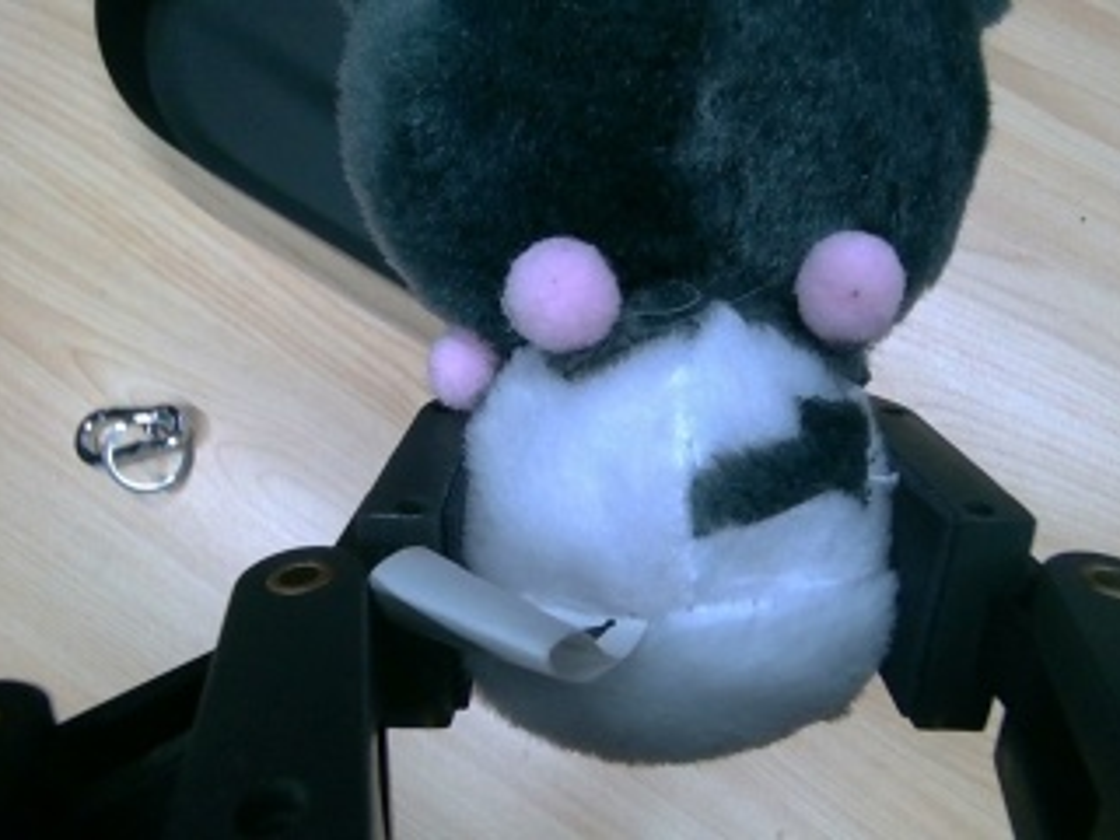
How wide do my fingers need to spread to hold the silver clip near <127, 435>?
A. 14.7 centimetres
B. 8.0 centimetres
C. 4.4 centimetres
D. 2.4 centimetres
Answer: C
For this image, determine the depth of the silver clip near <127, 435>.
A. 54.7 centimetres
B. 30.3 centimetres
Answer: B
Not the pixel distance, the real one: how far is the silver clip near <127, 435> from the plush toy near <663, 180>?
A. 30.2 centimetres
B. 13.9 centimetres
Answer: A
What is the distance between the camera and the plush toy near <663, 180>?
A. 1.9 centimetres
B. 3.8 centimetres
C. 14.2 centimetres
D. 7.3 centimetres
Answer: D
